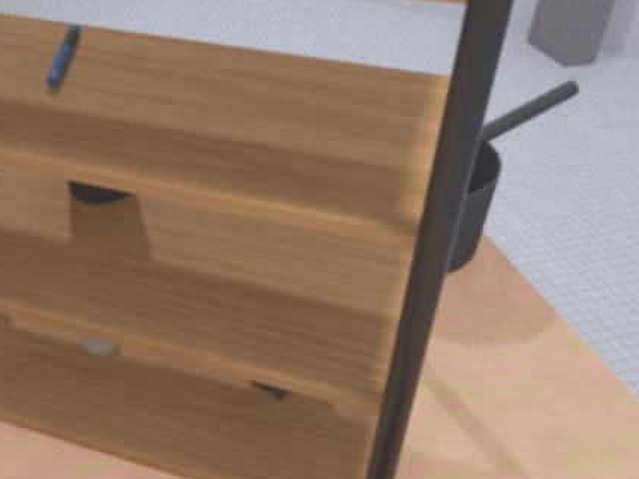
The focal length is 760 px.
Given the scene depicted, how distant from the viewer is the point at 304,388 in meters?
0.568

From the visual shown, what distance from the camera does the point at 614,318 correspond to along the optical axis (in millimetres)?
2185

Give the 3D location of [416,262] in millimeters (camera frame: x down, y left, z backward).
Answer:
(14, -57, -470)

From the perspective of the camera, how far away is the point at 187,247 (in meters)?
0.681

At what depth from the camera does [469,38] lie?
38.3 cm

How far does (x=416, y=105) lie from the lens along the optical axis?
0.604m

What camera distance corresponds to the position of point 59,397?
717 millimetres

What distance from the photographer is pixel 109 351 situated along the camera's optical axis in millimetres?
772

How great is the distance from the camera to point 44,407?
70.5 centimetres

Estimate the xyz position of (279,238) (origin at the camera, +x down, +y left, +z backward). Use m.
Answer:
(-0.001, 0.038, -0.704)

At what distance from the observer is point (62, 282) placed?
2.058 feet

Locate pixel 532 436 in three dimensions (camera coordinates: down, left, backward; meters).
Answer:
(0.186, -0.197, -0.762)
